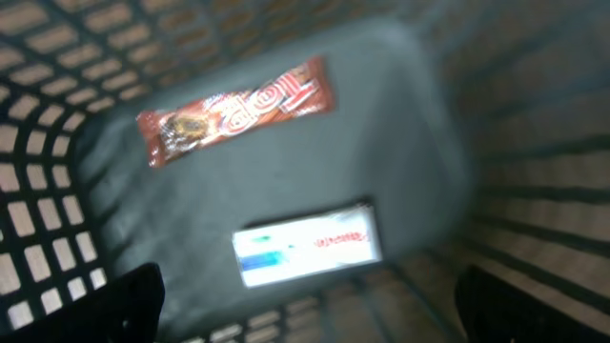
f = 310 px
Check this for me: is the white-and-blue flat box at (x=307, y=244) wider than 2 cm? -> Yes
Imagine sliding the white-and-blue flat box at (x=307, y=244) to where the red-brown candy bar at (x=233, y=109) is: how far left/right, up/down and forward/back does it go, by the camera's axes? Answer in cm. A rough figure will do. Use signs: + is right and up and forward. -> (-7, 13, 2)
